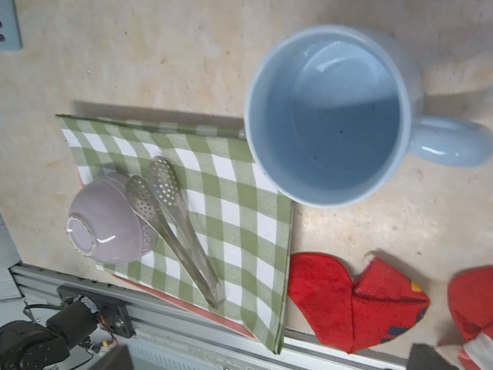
Distance from the fingertips to the blue mug: 17.0 cm.
